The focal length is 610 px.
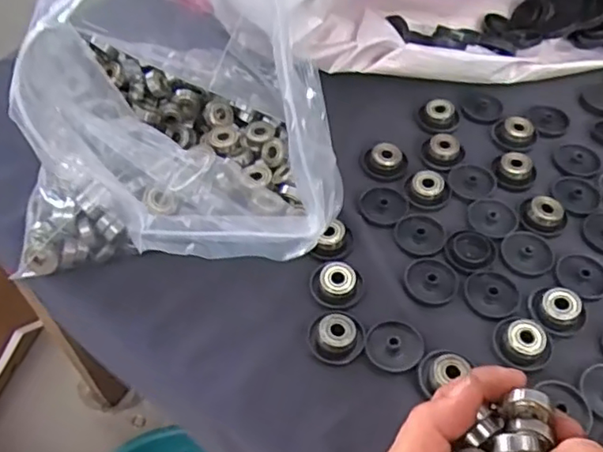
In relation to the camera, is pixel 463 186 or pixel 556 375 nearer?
pixel 556 375

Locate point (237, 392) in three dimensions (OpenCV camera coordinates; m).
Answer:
(-0.036, 0.095, 0.345)

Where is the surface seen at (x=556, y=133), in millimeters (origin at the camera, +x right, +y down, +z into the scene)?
(201, -72, 474)

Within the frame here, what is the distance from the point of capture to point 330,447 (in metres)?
0.327

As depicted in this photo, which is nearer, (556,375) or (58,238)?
(556,375)

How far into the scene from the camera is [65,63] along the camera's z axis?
39.9 cm

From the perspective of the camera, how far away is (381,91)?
1.570 ft

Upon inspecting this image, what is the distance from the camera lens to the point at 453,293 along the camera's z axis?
381 mm

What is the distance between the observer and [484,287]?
0.383 metres

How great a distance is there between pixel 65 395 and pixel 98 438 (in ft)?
0.254

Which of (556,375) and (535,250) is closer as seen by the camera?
(556,375)

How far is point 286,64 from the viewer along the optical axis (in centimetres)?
31.2

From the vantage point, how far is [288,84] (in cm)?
31.4

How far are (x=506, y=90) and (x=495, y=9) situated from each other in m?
0.110

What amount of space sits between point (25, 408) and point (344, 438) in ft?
2.184

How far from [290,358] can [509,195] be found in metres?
0.203

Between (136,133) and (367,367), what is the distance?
7.95 inches

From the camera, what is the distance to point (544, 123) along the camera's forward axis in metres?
0.479

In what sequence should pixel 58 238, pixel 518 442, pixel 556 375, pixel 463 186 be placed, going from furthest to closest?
1. pixel 463 186
2. pixel 58 238
3. pixel 556 375
4. pixel 518 442

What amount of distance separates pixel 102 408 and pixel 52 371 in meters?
0.089

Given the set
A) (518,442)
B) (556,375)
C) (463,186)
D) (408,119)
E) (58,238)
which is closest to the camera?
(518,442)

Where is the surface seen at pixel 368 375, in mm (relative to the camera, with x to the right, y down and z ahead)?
(39, 86, 348)

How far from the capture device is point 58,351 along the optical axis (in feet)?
2.845
